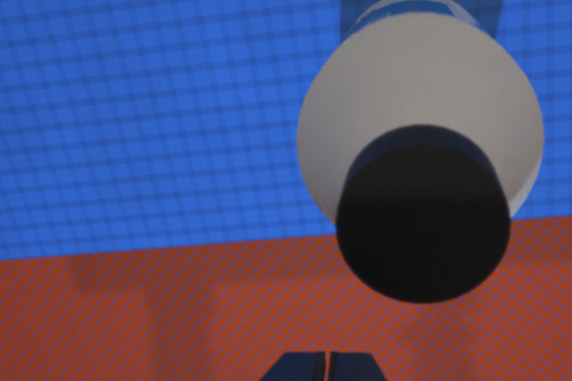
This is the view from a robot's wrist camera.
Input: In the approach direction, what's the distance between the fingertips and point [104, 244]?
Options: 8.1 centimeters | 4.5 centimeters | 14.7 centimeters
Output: 14.7 centimeters
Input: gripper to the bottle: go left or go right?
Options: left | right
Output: right
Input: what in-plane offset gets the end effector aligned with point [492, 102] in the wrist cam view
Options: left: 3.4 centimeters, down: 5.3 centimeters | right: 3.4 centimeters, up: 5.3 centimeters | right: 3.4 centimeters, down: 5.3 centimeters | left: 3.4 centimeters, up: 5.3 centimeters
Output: right: 3.4 centimeters, up: 5.3 centimeters
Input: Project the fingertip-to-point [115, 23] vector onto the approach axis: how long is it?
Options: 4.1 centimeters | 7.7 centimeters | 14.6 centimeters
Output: 14.6 centimeters
